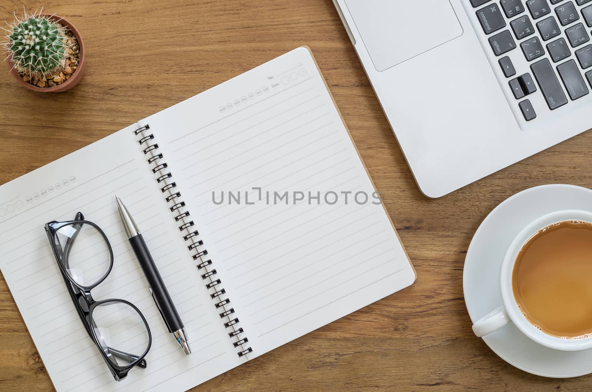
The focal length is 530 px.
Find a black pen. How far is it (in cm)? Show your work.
Position in the image: (154, 279)
Edges: (116, 195), (188, 354)
Size in pixels = √((188 − 116)² + (354 − 195)²) = 175 px
Physical size ≈ 14.0 cm
Depth = focal length × physical size / size in pixels = 530 × 14.0 / 175 = 42.4 cm
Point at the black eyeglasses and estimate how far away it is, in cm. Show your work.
Position in the image: (102, 314)
Edges: (65, 222), (133, 366)
Size in pixels = √((133 − 65)² + (366 − 222)²) = 159 px
Physical size ≈ 13.0 cm
Depth = focal length × physical size / size in pixels = 530 × 13.0 / 159 = 43.3 cm
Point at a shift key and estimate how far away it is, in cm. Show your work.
Position in the image: (549, 83)
Edges: (538, 61), (559, 107)
Size in pixels = √((559 − 538)² + (107 − 61)²) = 51 px
Physical size ≈ 3.9 cm
Depth = focal length × physical size / size in pixels = 530 × 3.9 / 51 = 40.5 cm
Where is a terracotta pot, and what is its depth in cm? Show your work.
Position in the image: (74, 75)
Edges: (37, 90), (78, 32)
Size in pixels = √((78 − 37)² + (90 − 32)²) = 71 px
Physical size ≈ 5.6 cm
Depth = focal length × physical size / size in pixels = 530 × 5.6 / 71 = 41.8 cm
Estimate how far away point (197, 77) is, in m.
0.437
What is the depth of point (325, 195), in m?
0.437
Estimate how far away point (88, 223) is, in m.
0.424
